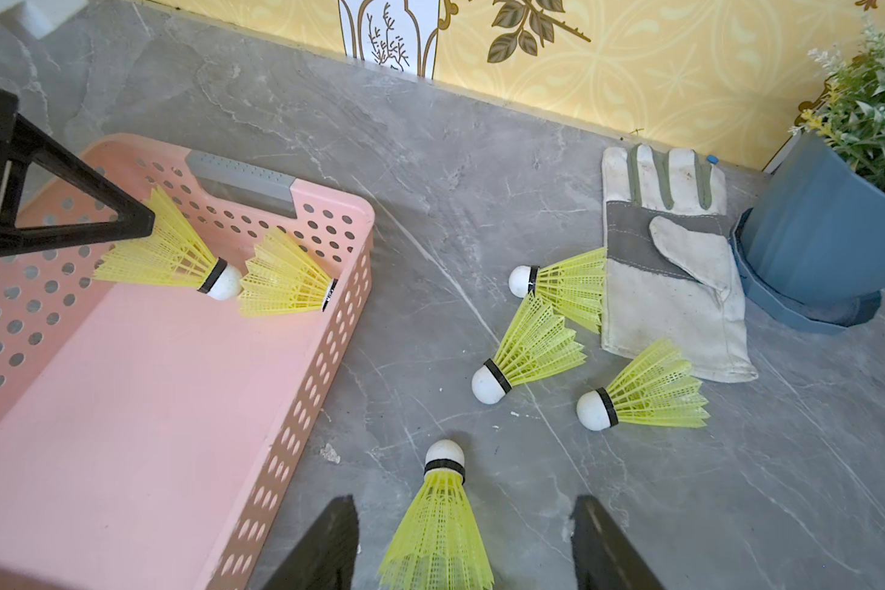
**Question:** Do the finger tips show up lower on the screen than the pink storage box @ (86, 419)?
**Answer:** Yes.

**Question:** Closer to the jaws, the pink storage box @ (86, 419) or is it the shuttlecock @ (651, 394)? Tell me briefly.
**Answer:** closer: the shuttlecock

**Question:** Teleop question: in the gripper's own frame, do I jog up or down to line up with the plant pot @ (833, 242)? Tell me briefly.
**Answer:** It's down.

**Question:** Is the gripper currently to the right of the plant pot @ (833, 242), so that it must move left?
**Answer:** no

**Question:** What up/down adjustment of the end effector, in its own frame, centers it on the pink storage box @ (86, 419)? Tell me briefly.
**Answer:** The gripper should go 112 mm down.

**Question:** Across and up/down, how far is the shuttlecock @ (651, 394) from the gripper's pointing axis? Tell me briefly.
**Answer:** Move the gripper 133 mm right and 102 mm down.

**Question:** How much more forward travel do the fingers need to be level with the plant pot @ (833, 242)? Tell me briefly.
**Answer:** Roughly 239 mm ahead of the tips.

